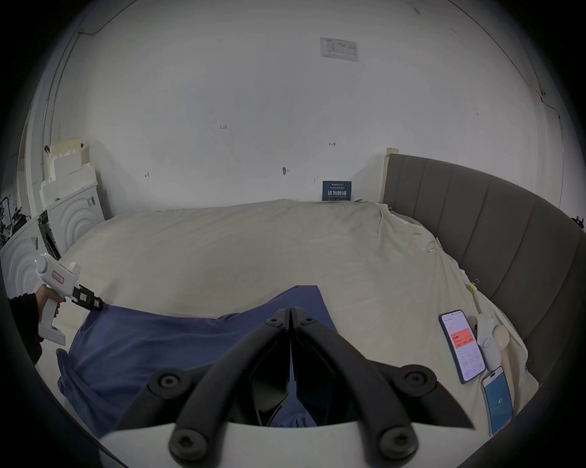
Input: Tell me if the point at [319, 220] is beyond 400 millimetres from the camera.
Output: yes
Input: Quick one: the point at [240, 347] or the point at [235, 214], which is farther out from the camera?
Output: The point at [235, 214] is further away.
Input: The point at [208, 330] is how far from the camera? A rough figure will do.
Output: Roughly 300 millimetres from the viewpoint.
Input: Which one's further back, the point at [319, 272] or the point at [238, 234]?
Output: The point at [238, 234] is the farther one.
